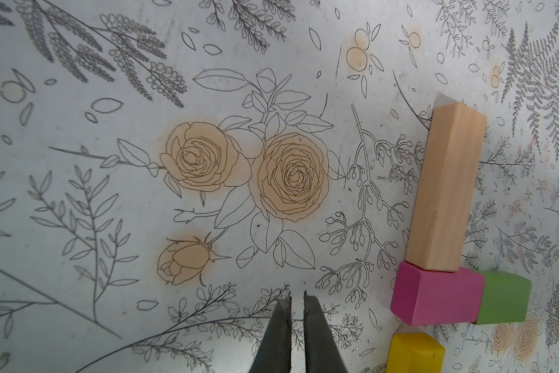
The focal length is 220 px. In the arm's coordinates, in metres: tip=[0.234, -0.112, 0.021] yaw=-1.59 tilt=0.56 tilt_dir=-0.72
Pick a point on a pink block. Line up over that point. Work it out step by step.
Pink block: pixel (437, 303)
Spot straight below the gripper: (283, 291)
Offset right in the image ≈ 0.087 m
Offset up in the image ≈ -0.016 m
Image right, in the arm's axes = (cos(yaw), sin(yaw)) = (cos(-1.59), sin(-1.59)) = (-0.019, -1.000)
Image up, in the arm's axes = (-sin(yaw), cos(yaw)) = (1.000, -0.019)
Move = offset right * image right + offset up * image up = 0.087 * (-0.019, -1.000) + (-0.016) * (1.000, -0.019) = (-0.018, -0.087) m
Goal = tip + move = (0.234, -0.112) + (-0.018, -0.087) = (0.216, -0.199) m
Distance to move = sqrt((-0.018)^2 + (-0.087)^2) = 0.089 m
Lined up already (within 0.02 m)? 0.089 >= 0.02, so no
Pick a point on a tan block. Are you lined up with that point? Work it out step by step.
Tan block: pixel (445, 192)
Spot straight below the gripper: (283, 291)
Offset right in the image ≈ 0.089 m
Offset up in the image ≈ 0.042 m
Image right, in the arm's axes = (cos(yaw), sin(yaw)) = (cos(-1.59), sin(-1.59)) = (-0.019, -1.000)
Image up, in the arm's axes = (-sin(yaw), cos(yaw)) = (1.000, -0.019)
Move = offset right * image right + offset up * image up = 0.089 * (-0.019, -1.000) + 0.042 * (1.000, -0.019) = (0.040, -0.090) m
Goal = tip + move = (0.234, -0.112) + (0.040, -0.090) = (0.274, -0.202) m
Distance to move = sqrt(0.040^2 + (-0.090)^2) = 0.098 m
Lined up (within 0.02 m)? 0.098 >= 0.02, so no
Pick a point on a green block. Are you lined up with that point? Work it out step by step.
Green block: pixel (504, 298)
Spot straight below the gripper: (283, 291)
Offset right in the image ≈ 0.158 m
Offset up in the image ≈ -0.030 m
Image right, in the arm's axes = (cos(yaw), sin(yaw)) = (cos(-1.59), sin(-1.59)) = (-0.019, -1.000)
Image up, in the arm's axes = (-sin(yaw), cos(yaw)) = (1.000, -0.019)
Move = offset right * image right + offset up * image up = 0.158 * (-0.019, -1.000) + (-0.030) * (1.000, -0.019) = (-0.033, -0.157) m
Goal = tip + move = (0.234, -0.112) + (-0.033, -0.157) = (0.201, -0.269) m
Distance to move = sqrt((-0.033)^2 + (-0.157)^2) = 0.160 m
Lined up (within 0.02 m)? 0.160 >= 0.02, so no
